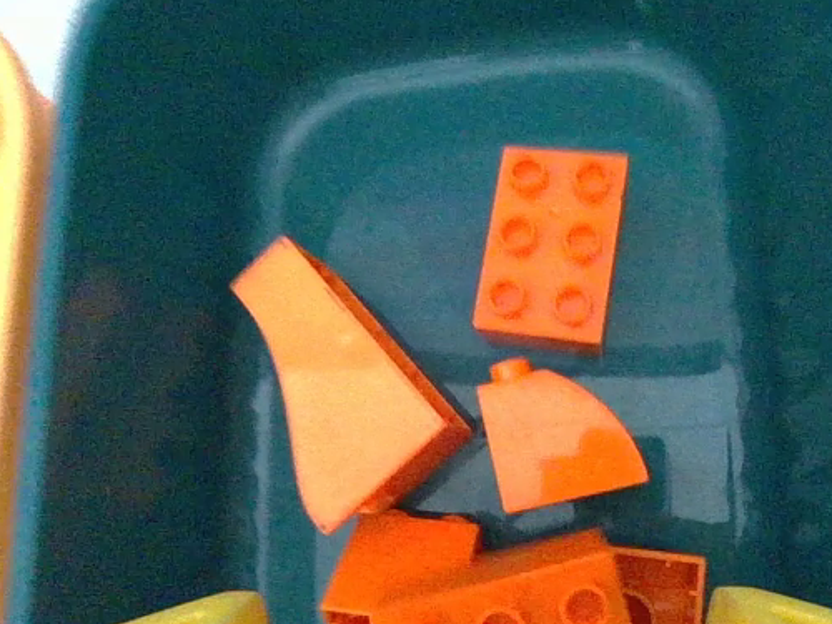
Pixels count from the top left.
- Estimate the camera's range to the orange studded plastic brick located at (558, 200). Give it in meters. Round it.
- Roughly 0.16 meters.
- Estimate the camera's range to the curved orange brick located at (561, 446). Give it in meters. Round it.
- Roughly 0.14 meters.
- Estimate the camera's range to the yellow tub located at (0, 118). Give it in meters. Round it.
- Roughly 0.15 meters.
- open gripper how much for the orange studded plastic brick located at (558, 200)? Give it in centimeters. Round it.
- I'd estimate 3 centimeters.
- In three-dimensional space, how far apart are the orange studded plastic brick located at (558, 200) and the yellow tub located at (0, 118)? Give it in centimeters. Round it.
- It comes to 13 centimeters.
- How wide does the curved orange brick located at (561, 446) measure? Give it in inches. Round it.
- I'd estimate 1 inch.
